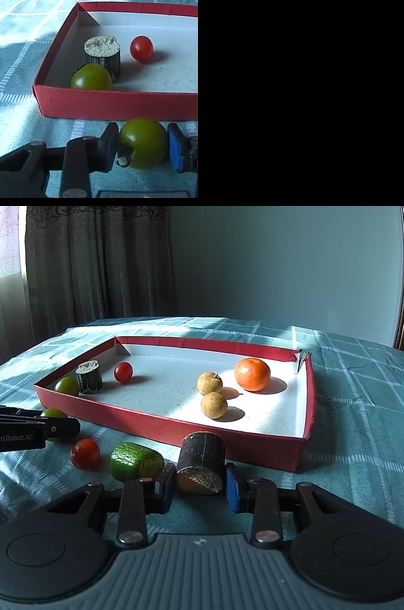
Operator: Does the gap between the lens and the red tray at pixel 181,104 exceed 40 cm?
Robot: No.
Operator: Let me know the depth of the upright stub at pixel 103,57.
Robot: 20.5 cm.
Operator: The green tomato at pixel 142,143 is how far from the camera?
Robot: 13.3 cm.
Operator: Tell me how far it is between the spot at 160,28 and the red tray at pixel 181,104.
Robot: 17.6 cm.
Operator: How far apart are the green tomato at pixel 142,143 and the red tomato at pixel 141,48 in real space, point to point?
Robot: 12.9 cm.
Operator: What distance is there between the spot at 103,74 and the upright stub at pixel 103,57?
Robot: 2.5 cm.
